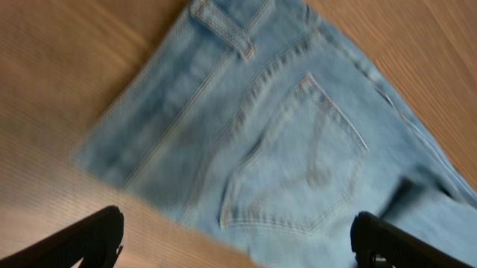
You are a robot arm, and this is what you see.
to reach the back pocket at (294, 181) do the jaws go right? Reply YES or NO.
YES
Is the denim at (261, 135) left or right of the robot hand?
Right
How far forward of the tool tip is the back pocket at (294, 181), along the tool axis?
About 135 millimeters
Robot, how far forward along the gripper's axis is the denim at (261, 135) from your fingertips?
About 133 millimeters
